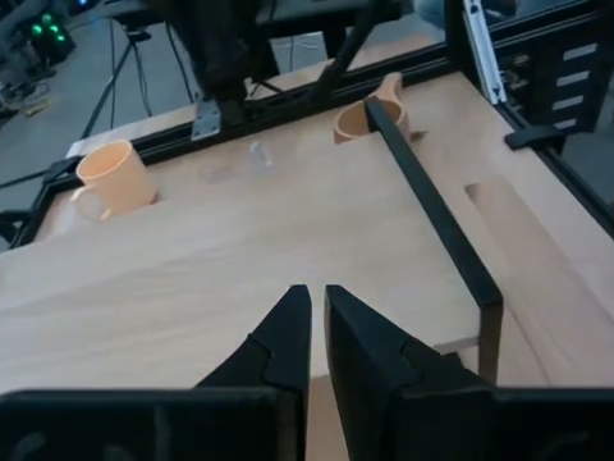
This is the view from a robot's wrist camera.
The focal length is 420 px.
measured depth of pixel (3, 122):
346.0 cm
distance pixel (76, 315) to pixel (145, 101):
301.0 cm
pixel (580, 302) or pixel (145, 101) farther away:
pixel (145, 101)
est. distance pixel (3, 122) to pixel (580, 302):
437.4 cm
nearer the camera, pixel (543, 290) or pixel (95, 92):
pixel (543, 290)
